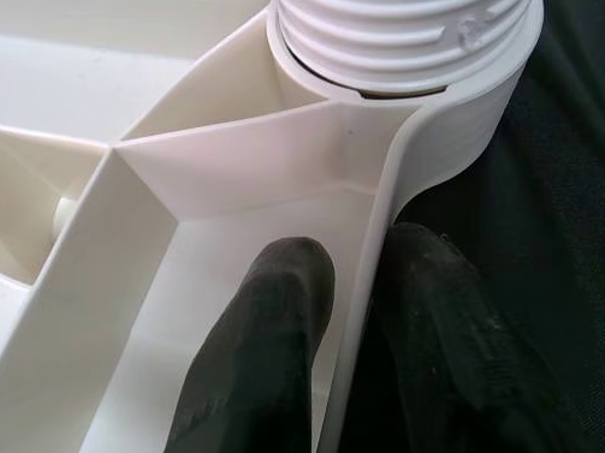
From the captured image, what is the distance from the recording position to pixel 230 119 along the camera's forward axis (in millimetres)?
133

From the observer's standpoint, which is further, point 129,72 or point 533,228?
point 129,72

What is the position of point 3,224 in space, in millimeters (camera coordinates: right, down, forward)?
(-79, -1, 128)

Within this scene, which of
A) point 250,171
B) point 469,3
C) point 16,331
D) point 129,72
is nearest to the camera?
point 469,3

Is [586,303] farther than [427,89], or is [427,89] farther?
[586,303]

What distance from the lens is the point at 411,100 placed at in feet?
0.309

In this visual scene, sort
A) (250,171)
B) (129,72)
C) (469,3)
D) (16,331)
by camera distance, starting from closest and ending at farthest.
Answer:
(469,3), (16,331), (250,171), (129,72)

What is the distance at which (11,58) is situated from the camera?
18.5 centimetres

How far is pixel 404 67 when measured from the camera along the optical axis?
3.47 inches

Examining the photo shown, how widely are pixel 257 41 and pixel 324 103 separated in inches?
1.26

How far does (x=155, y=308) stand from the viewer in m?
0.134

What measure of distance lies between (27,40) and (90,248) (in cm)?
12.5

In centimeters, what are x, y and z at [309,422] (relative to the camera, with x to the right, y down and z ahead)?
(0.1, 2.5, 6.3)

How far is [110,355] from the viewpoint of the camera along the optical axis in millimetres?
126

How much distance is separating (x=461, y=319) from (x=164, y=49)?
0.149 meters

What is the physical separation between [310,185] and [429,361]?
0.073m

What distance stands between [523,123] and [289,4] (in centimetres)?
8.6

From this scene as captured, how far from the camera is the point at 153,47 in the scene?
17.3 cm

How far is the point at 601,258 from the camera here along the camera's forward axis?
0.396 ft

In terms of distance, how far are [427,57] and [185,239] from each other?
8.4 centimetres

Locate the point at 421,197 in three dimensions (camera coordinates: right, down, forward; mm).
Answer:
(33, -8, 136)

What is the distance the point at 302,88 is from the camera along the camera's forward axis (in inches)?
4.04
